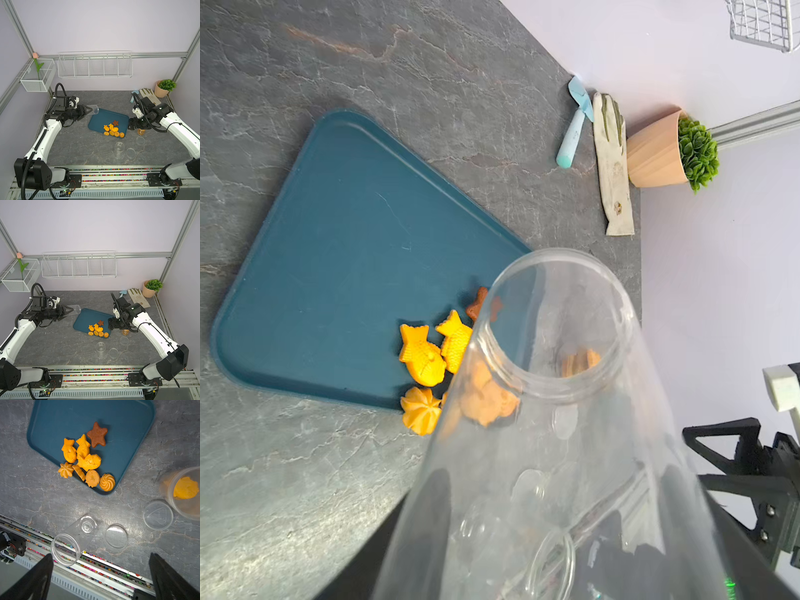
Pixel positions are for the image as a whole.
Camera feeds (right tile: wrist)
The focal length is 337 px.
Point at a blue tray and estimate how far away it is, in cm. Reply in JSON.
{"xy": [333, 249], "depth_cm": 27.5}
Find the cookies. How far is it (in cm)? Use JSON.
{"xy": [427, 352], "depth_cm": 32.2}
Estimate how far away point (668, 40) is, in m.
0.53
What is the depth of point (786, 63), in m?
0.57
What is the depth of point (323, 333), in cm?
26.7
